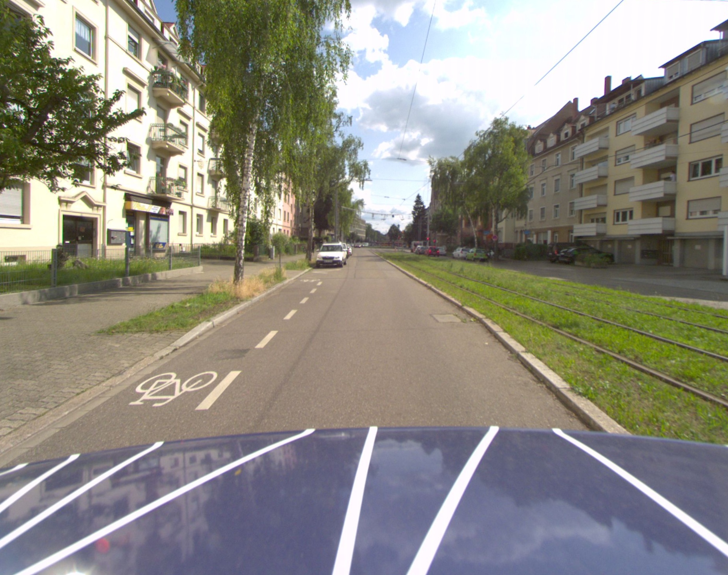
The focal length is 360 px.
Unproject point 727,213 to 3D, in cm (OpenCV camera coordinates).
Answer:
(2297, -470, 2144)

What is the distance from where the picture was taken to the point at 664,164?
89.4ft

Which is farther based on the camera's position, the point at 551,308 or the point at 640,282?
the point at 640,282

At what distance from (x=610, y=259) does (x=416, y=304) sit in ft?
95.3

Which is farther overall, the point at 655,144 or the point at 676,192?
the point at 655,144

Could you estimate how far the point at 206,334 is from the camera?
668 cm

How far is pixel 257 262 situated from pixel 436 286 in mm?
15011

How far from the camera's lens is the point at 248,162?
996 centimetres

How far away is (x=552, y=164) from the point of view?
43.2 metres

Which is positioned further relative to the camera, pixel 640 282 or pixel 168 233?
pixel 168 233

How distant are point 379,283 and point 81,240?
46.7 ft

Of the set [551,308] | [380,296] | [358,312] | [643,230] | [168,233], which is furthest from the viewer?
[643,230]

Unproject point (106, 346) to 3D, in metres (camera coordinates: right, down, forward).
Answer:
(-3.94, 0.87, 5.74)

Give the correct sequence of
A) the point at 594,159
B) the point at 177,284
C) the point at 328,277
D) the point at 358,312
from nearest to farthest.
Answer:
the point at 358,312 < the point at 177,284 < the point at 328,277 < the point at 594,159

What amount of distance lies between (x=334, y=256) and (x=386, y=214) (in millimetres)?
41041

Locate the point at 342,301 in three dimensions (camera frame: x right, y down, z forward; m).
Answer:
(-0.58, 0.36, 10.36)

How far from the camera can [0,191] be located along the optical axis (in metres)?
8.51

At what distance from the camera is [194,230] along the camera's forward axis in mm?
27532

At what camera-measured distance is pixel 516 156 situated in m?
33.6

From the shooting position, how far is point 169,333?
6.43 m

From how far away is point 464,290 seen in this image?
12440mm

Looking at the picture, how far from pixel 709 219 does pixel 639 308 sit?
22.6 m

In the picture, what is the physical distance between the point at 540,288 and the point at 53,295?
1457cm
